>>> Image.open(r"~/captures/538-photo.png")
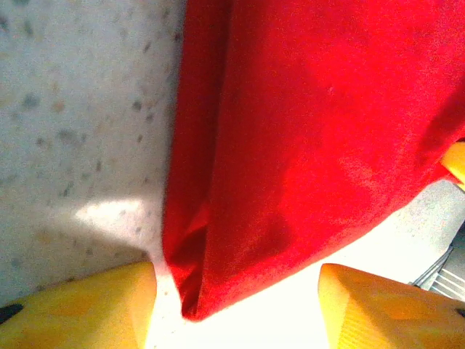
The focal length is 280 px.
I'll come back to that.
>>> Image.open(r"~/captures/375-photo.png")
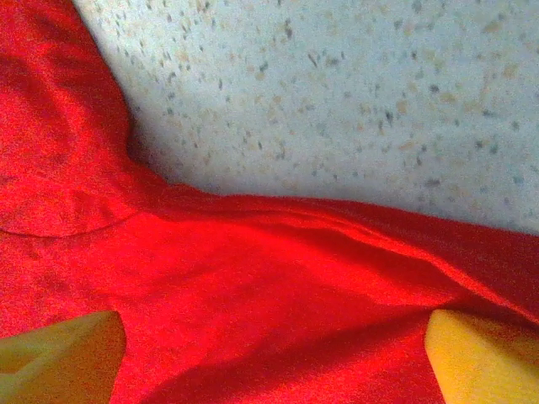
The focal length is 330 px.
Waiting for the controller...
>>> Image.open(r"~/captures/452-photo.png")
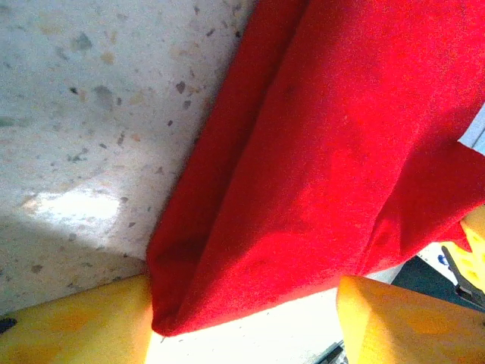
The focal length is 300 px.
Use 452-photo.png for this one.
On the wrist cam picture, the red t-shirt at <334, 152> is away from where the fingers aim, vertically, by 3.3 centimetres up.
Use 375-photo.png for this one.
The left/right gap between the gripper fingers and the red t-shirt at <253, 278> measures 0.8 centimetres to the left.
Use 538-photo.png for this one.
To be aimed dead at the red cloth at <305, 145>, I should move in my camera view up.
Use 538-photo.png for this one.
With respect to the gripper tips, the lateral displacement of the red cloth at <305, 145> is 2.5 centimetres to the right.
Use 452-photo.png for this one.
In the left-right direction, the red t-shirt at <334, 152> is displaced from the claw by 3.2 centimetres to the right.
